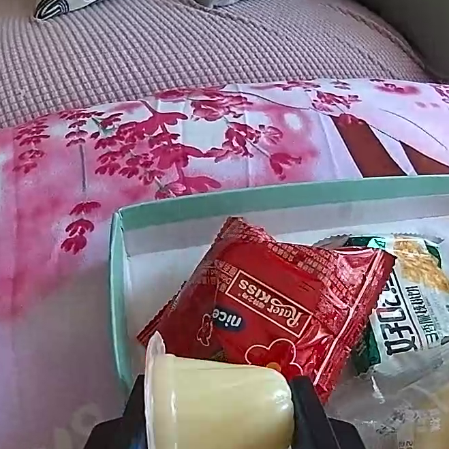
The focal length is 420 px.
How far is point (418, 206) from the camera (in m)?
0.217
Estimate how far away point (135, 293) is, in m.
0.183
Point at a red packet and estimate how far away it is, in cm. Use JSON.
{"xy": [291, 308], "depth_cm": 13.4}
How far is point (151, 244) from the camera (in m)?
0.192
